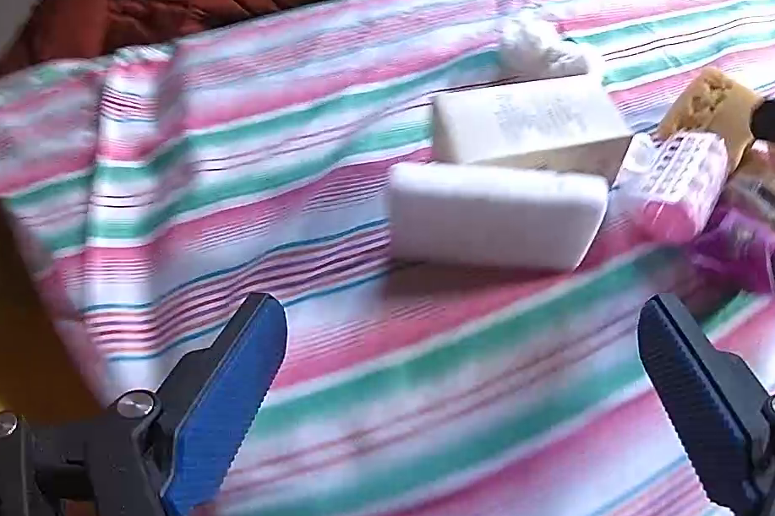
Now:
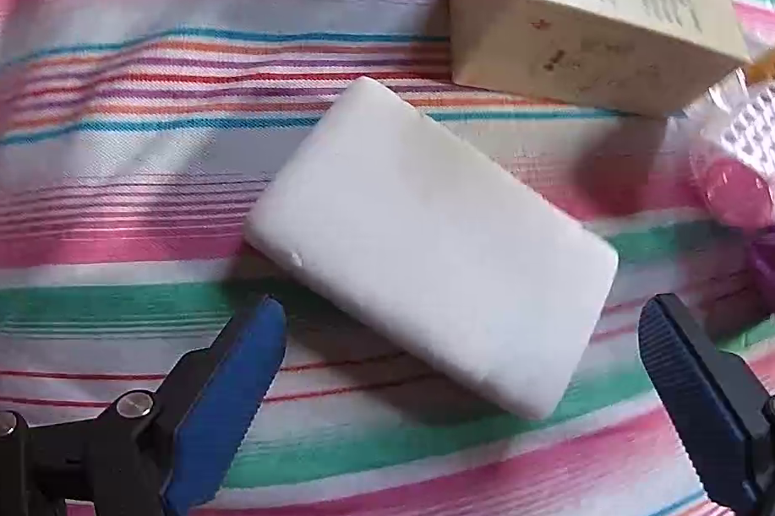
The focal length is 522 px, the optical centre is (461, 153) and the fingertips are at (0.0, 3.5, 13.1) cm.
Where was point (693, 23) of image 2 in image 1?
[581, 130]
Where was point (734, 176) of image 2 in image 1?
[662, 211]
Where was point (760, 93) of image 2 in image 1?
[668, 146]
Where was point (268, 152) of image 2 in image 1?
[358, 301]
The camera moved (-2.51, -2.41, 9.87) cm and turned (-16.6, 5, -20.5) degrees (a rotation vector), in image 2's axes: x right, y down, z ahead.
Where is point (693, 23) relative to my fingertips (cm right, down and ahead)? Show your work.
In image 1: (581, 130)
Lens distortion: too large to triangulate
Depth ≈ 16.2 cm
Right of the camera ≈ 7.9 cm
Down from the camera ≈ -4.5 cm
From the fingertips = (right, down, depth) - fingertips = (7.9, -4.5, 16.2) - (0.0, 3.5, 13.1) = (7.9, -8.0, 3.1) cm
Between the fingers? no
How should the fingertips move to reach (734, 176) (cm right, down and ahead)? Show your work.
In image 1: (662, 211)
Lens distortion: too large to triangulate
Depth ≈ 18.1 cm
Right of the camera ≈ 10.5 cm
Down from the camera ≈ 0.9 cm
From the fingertips = (right, down, depth) - fingertips = (10.5, 0.9, 18.1) - (0.0, 3.5, 13.1) = (10.5, -2.6, 5.0) cm
Between the fingers? no
